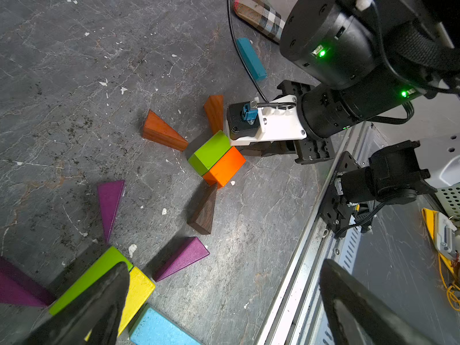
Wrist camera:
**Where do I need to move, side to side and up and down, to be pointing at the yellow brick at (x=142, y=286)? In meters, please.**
Left 0.080 m / down 0.096 m.

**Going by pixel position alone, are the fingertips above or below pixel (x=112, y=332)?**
Above.

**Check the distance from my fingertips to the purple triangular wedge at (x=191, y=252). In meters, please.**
Around 0.135 m.

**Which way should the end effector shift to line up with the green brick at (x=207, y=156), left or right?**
Left.

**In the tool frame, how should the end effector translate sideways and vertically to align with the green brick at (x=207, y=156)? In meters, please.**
Left 0.024 m / down 0.022 m.

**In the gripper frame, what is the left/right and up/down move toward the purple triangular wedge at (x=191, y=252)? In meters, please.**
Left 0.037 m / down 0.093 m.

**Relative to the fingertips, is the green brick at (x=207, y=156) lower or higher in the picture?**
Higher.

